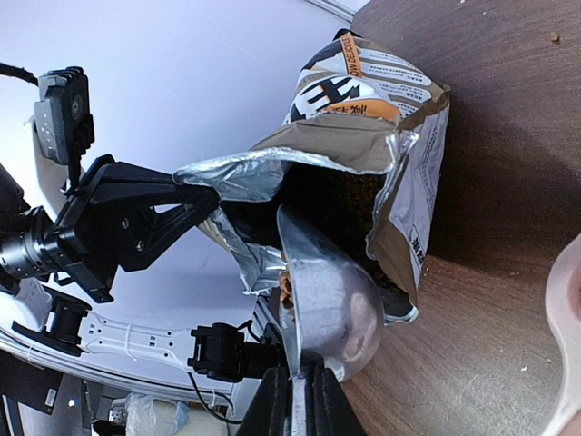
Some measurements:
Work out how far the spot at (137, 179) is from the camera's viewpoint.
18.0cm
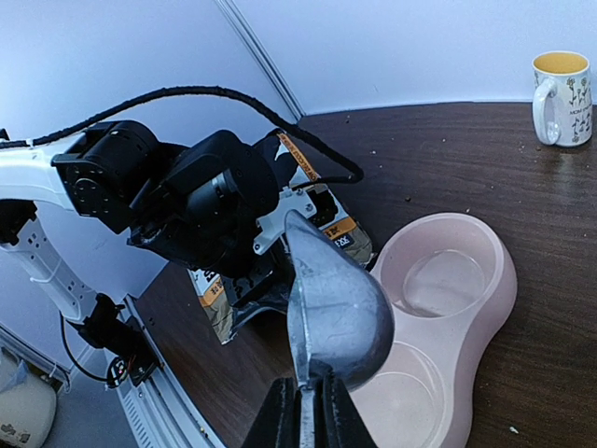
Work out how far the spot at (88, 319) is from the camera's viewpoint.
42.6cm
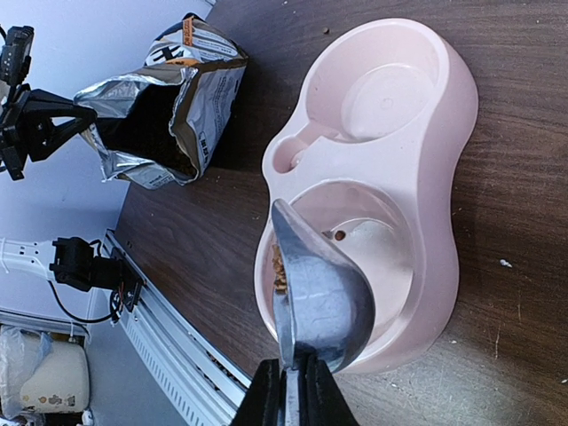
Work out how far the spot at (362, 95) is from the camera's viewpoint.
27.0cm
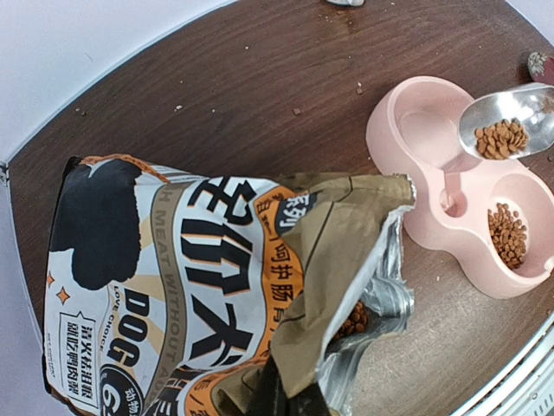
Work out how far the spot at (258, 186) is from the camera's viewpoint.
17.8cm
